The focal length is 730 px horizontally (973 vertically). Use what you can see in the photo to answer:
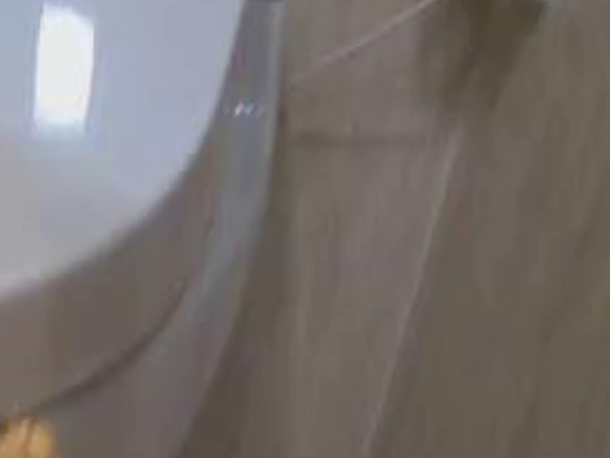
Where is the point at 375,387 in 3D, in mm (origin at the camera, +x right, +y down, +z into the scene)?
(82, 143, 875)

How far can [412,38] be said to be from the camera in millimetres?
807

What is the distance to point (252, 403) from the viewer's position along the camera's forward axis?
872 millimetres

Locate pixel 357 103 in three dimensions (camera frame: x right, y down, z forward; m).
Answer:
(0.054, -0.103, 0.815)

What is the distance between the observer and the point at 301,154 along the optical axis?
829 millimetres

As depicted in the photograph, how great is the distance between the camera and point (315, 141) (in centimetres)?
82.2

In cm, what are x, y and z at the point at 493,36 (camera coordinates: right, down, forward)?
(19.1, -14.8, 79.8)

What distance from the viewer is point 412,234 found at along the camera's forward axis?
0.844m

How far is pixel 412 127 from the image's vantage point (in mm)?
823

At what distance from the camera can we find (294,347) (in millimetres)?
858

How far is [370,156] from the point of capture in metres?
0.825

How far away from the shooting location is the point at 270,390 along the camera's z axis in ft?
2.845
